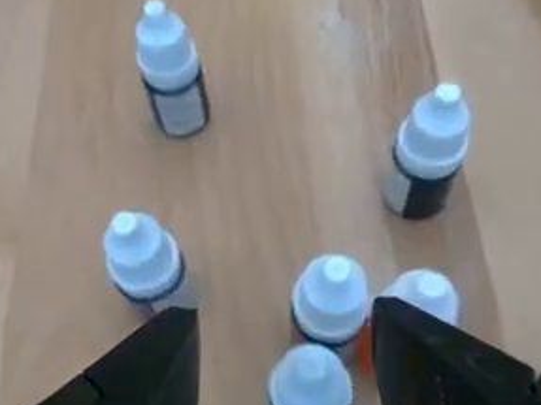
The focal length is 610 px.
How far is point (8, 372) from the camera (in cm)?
17.4
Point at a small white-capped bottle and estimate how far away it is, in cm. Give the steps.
Pixel: (170, 63)
Edges: (141, 77), (199, 58)
Apparent size = √((199 − 141)² + (77 − 58)²) = 61 px
Physical size ≈ 1.8 cm
Distance from the camera = focal length × physical size / apparent size = 610 × 1.8 / 61 = 18.0 cm
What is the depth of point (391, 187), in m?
0.177
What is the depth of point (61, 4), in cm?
24.0
